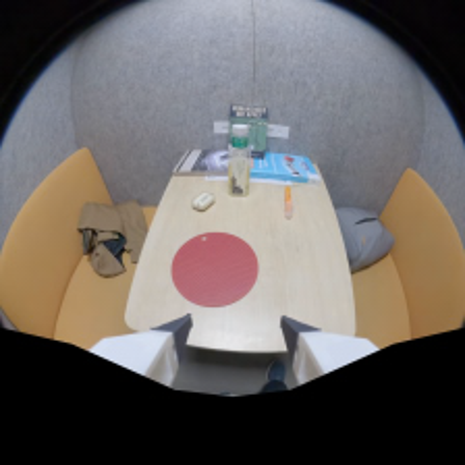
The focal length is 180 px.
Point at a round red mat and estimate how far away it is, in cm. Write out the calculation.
Location: (214, 268)
Edges: (171, 269), (256, 269)
Apparent size = 256 - 171 = 85 px
Actual size ≈ 17.1 cm
Distance from the camera = focal length · actual size / apparent size = 180 · 17.1 / 85 = 36.2 cm
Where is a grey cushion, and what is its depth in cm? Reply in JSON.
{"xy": [364, 235], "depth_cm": 58.2}
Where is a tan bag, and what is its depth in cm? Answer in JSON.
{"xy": [104, 241], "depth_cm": 66.1}
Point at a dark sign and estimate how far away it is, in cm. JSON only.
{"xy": [248, 113], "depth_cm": 55.1}
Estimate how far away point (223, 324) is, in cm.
28.0
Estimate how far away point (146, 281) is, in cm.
33.1
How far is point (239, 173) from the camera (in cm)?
45.5
